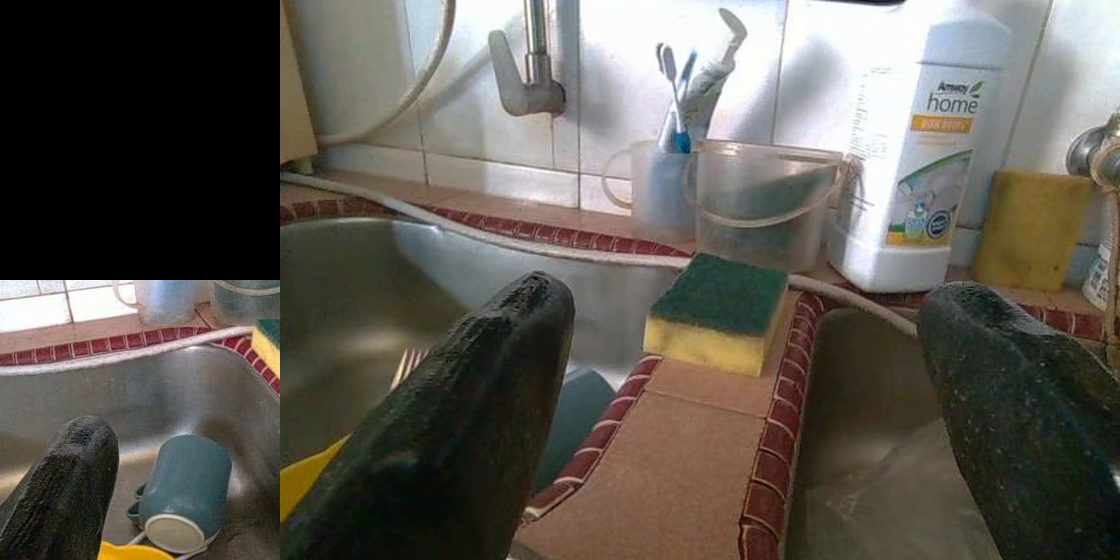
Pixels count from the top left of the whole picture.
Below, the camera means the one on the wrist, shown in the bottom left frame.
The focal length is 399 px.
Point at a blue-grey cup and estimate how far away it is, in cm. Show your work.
Pixel: (185, 490)
Edges: (150, 476), (225, 513)
Span in the image = √((225 - 150)² + (513 - 476)²) = 84 px
Real span ≈ 7.9 cm
Distance = focal length × real span / span in the image = 399 × 7.9 / 84 = 37.5 cm
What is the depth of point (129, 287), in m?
0.459
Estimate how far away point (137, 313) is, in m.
0.478
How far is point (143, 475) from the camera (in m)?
0.450
